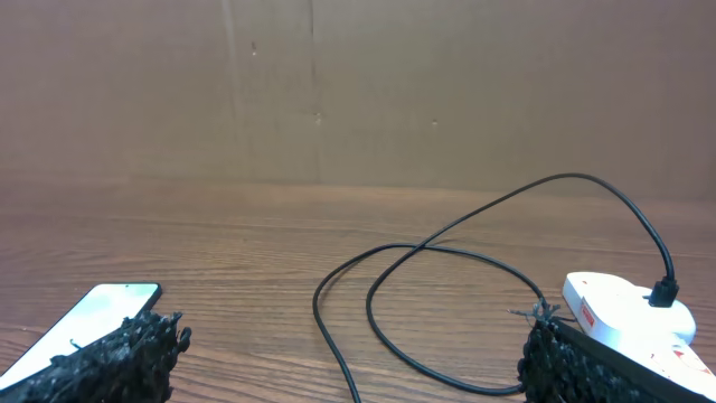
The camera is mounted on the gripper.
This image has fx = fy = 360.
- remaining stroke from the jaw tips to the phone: 21.7 cm
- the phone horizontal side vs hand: left
